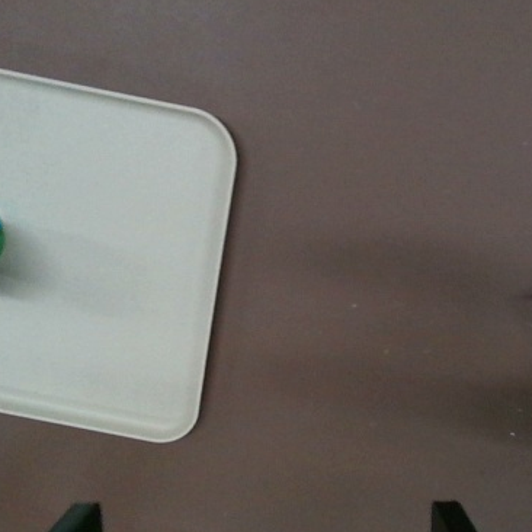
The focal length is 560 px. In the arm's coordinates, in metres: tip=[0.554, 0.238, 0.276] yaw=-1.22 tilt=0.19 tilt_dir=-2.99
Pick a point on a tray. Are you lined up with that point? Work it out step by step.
Tray: at (109, 240)
Spot straight below the gripper: (306, 267)
Error right in the image ≈ -0.148 m
Error up in the image ≈ 0.024 m
Image right, in the arm's axes = (cos(yaw), sin(yaw)) = (cos(-1.22), sin(-1.22)) = (0.344, -0.939)
Image up, in the arm's axes = (-sin(yaw), cos(yaw)) = (0.939, 0.344)
Move = error right × image right + error up × image up = -0.148 × (0.344, -0.939) + 0.024 × (0.939, 0.344) = (-0.028, 0.147) m
Goal = tip + move = (0.554, 0.238) + (-0.028, 0.147) = (0.526, 0.385) m
Distance to move = √((-0.028)² + 0.147²) = 0.150 m
Lined up (within 0.02 m)? 0.150 ≥ 0.02, so no
